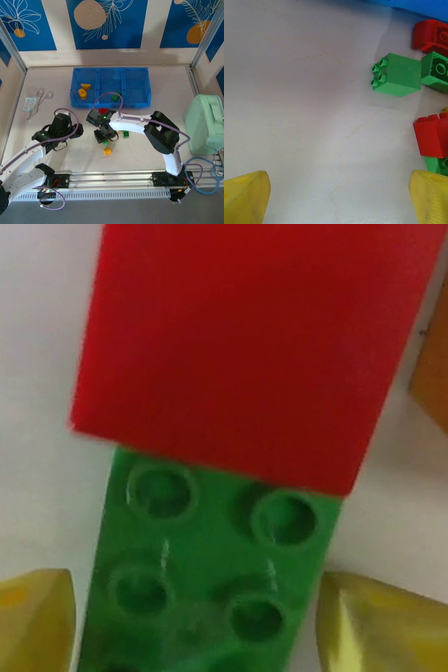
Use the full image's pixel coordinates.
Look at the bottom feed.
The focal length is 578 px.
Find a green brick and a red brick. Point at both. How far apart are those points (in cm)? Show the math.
Green brick: pixel (194, 532), depth: about 7.4 cm
Red brick: pixel (266, 275), depth: about 5.5 cm
Difference across the image: about 3.0 cm
Depth difference = 7.4 - 5.5 = 1.9 cm
Total distance = sqrt(difference across the image^2 + depth difference^2) = sqrt(3.0^2 + 1.9^2) = 3.6 cm
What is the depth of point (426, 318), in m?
0.087
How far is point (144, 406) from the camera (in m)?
0.060
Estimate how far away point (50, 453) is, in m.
0.098
